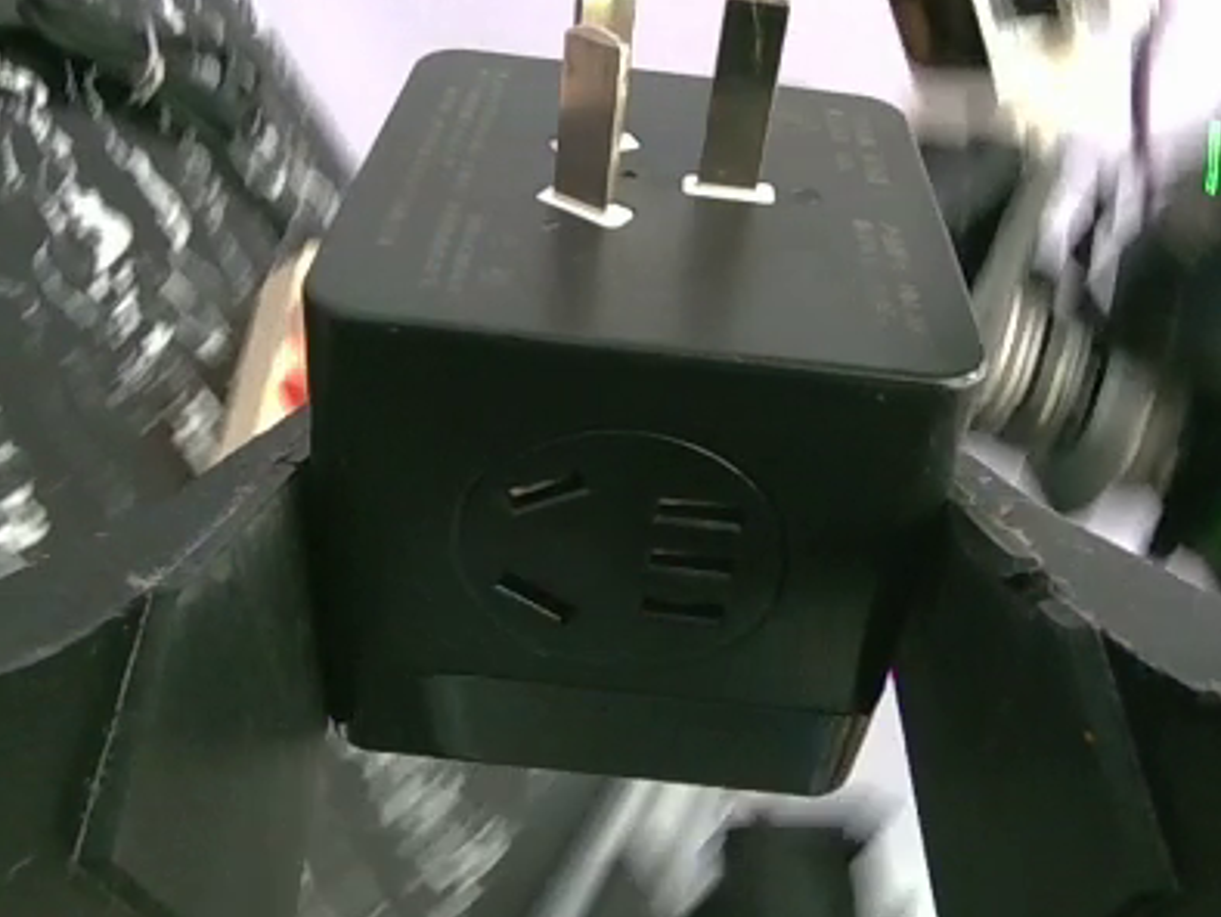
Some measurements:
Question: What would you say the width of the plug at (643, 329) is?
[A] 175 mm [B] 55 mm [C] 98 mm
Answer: B

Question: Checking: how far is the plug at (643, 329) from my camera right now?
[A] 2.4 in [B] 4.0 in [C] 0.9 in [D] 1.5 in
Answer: B

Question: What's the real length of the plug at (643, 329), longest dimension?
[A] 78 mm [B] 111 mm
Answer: A

